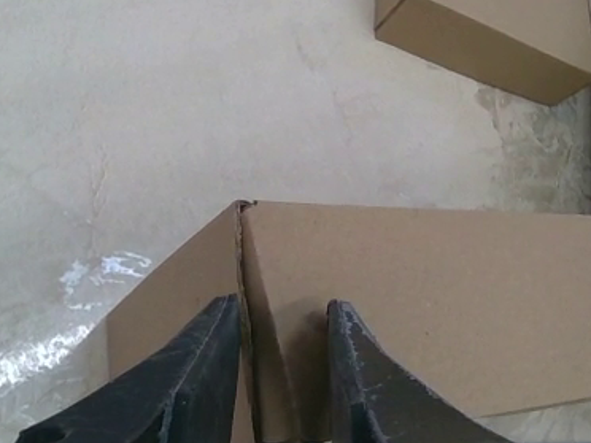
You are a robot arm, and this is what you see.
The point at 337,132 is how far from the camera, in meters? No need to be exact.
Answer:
Roughly 0.41 meters from the viewpoint.
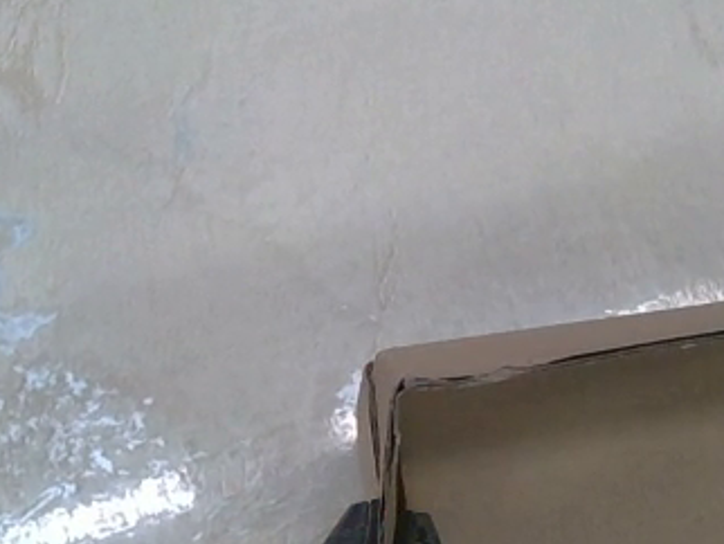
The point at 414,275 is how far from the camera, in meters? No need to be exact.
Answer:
Roughly 0.35 meters from the viewpoint.
